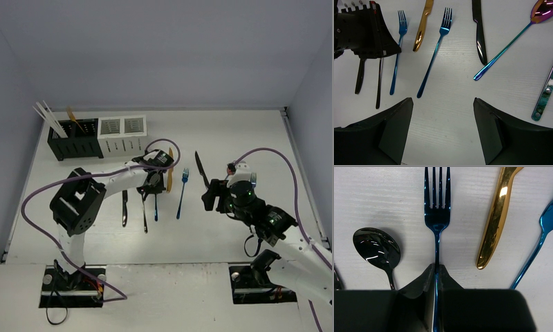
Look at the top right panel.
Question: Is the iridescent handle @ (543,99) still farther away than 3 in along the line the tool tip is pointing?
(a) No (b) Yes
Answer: a

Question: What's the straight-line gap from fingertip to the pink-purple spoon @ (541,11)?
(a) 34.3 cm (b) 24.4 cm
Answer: b

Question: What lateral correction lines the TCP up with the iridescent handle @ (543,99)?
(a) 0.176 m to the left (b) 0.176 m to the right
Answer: b

